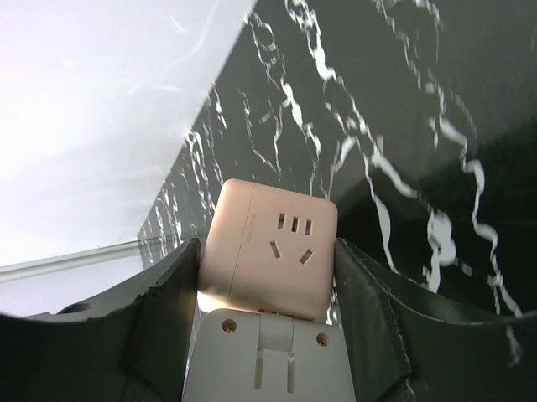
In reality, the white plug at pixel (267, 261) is 5.4 cm wide.
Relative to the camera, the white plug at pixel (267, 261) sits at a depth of 13.6 cm.
